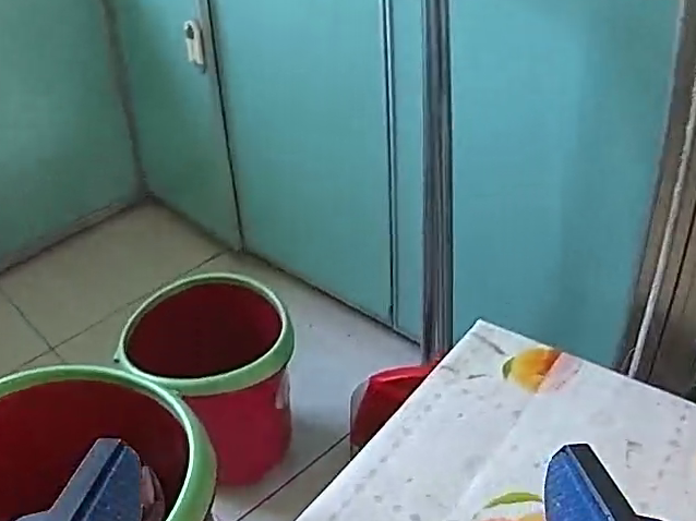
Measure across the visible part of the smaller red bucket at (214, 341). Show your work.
Physical span ≈ 29.8 cm
Edges: (164, 288), (288, 440)
Apparent span = √((288 - 164)² + (440 - 288)²) = 196 px
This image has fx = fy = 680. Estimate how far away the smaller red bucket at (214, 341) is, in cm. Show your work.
Depth = focal length × physical span / apparent span = 680 × 29.8 / 196 = 103.4 cm
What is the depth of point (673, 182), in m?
0.478
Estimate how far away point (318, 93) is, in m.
1.083
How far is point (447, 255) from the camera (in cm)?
81.5
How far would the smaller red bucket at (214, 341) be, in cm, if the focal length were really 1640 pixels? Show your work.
Depth = focal length × physical span / apparent span = 1640 × 29.8 / 196 = 249.3 cm
